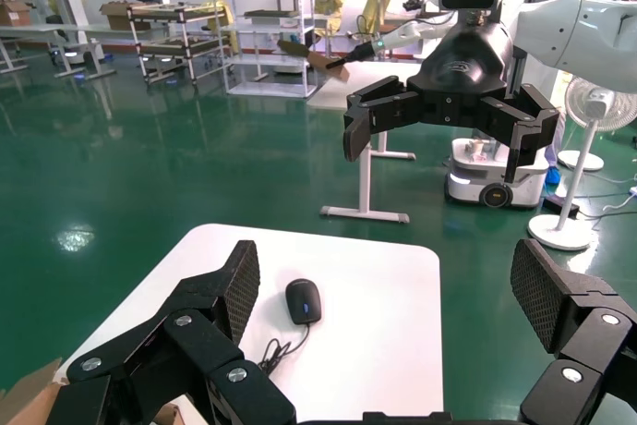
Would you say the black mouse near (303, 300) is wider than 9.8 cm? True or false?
false

